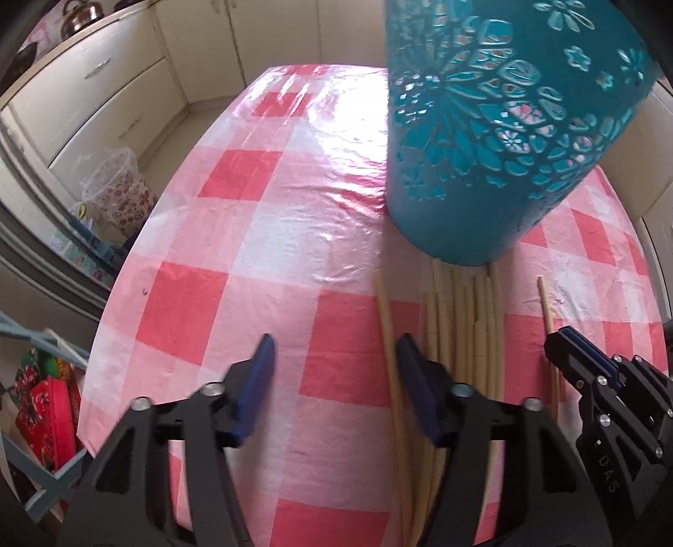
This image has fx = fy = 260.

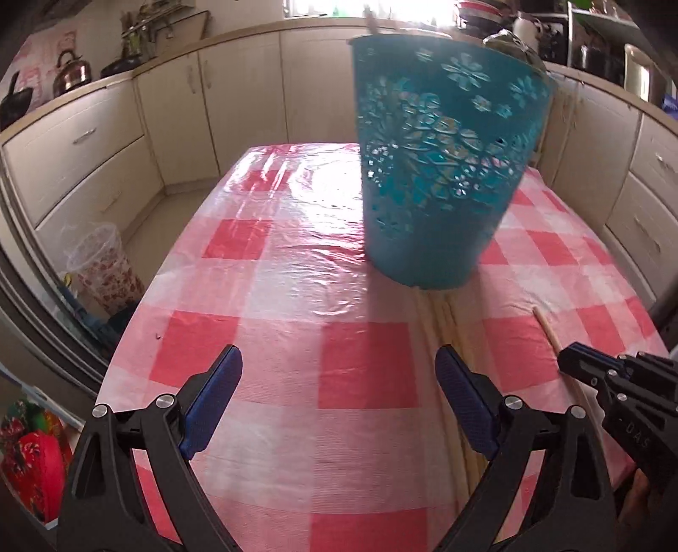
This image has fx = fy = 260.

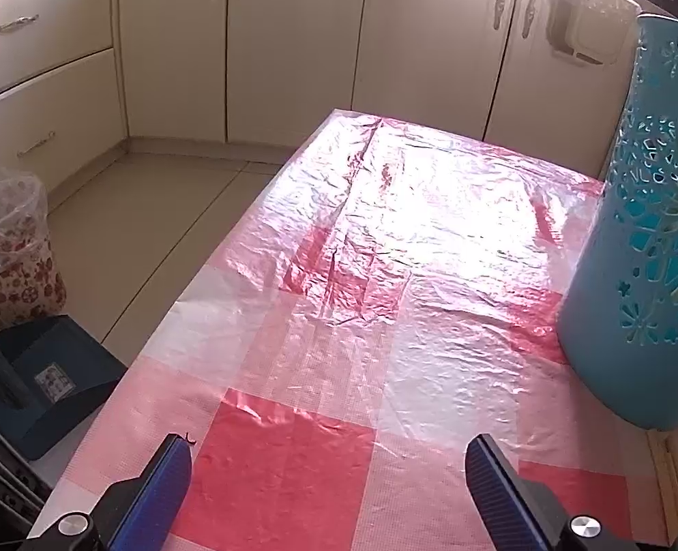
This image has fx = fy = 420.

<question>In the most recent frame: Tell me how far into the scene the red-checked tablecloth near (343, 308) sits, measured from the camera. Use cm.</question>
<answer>18.1</answer>
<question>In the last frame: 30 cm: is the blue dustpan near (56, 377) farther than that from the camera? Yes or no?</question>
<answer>yes</answer>
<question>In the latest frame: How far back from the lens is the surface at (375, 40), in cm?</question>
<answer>96.4</answer>
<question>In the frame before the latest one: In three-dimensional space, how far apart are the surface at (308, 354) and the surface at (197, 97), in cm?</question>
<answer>123.9</answer>
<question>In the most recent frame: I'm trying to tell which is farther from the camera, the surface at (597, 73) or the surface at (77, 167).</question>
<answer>surface at (77, 167)</answer>
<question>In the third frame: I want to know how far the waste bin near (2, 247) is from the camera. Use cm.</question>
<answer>53.6</answer>
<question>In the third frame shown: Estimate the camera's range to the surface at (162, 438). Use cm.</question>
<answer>11.9</answer>
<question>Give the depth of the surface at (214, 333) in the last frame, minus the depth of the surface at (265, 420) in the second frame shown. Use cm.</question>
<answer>4.2</answer>
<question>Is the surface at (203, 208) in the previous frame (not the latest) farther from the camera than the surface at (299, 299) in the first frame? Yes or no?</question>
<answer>yes</answer>
